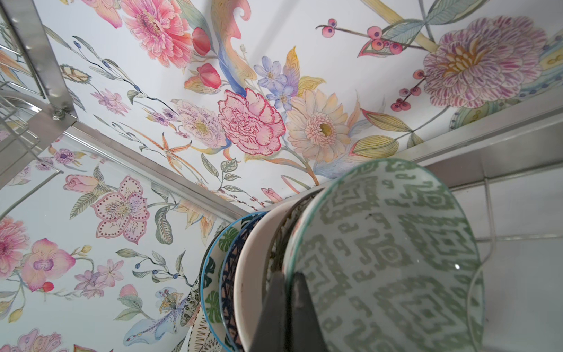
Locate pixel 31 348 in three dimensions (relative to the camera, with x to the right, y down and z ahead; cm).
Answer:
(-54.3, 34.8, 55.1)

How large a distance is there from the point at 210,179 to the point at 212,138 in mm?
199

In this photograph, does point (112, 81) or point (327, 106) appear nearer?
point (327, 106)

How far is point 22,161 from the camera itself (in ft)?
0.77

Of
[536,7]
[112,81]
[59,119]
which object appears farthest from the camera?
[112,81]

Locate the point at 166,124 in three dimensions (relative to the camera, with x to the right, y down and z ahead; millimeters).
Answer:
(-250, -106, 500)

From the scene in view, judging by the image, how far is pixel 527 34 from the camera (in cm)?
17.7

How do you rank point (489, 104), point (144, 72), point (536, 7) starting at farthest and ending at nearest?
1. point (144, 72)
2. point (489, 104)
3. point (536, 7)

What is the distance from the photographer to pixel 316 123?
34.2 centimetres

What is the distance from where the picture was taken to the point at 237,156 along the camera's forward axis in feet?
1.65

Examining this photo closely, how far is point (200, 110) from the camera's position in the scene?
1.383ft

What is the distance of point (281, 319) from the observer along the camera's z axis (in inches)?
2.85

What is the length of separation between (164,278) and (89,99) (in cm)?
47.9

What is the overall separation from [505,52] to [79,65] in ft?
2.08

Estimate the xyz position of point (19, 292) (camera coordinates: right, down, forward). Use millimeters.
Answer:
(-587, 242, 556)

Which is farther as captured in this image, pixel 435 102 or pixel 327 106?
pixel 327 106

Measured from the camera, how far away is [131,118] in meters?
0.53

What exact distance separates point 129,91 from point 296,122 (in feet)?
1.12

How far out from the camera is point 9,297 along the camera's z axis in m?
0.55

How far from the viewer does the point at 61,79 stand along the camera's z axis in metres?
0.21

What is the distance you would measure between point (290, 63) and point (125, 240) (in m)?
0.66

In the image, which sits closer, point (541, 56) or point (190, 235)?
point (541, 56)

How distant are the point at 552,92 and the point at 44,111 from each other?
0.49 meters
